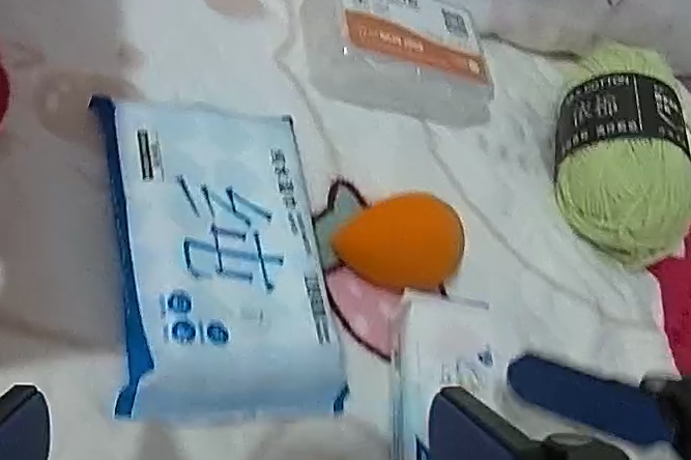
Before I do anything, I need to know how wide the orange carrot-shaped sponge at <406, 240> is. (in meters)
Around 0.04 m
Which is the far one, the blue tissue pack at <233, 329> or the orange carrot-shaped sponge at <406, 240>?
The orange carrot-shaped sponge
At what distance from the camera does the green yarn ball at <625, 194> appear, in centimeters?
Around 33 cm
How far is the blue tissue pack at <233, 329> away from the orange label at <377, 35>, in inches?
Around 6 in
